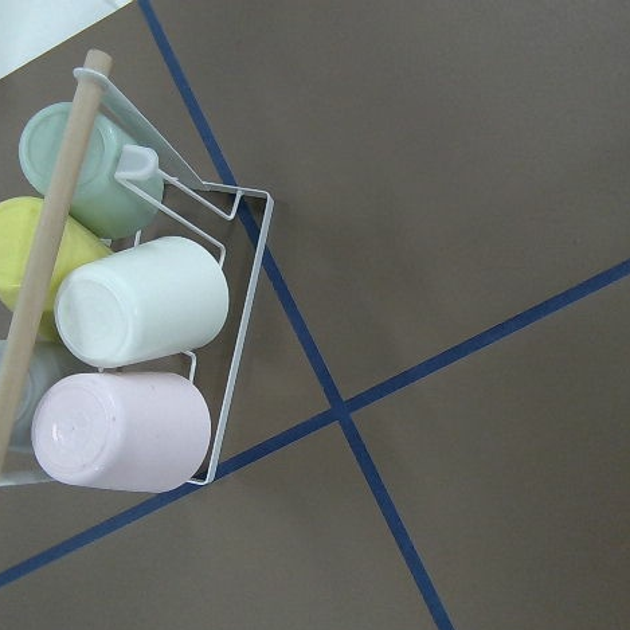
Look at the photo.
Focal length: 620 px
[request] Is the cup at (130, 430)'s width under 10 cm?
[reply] Yes
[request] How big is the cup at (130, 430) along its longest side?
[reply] About 100 mm
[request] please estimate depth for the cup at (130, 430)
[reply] About 322 mm
